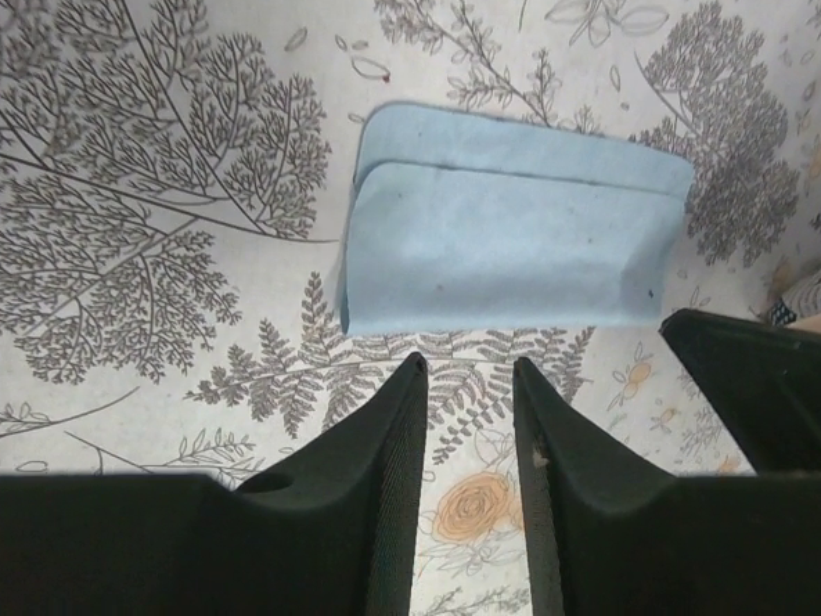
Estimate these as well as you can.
- Looking down the gripper's axis, how far ahead of the tips is the light blue cloth near (515, 218) in centimeters? A rough figure will do.
= 7
- So is the light blue cloth near (515, 218) left of the fingers, or right of them?
= right
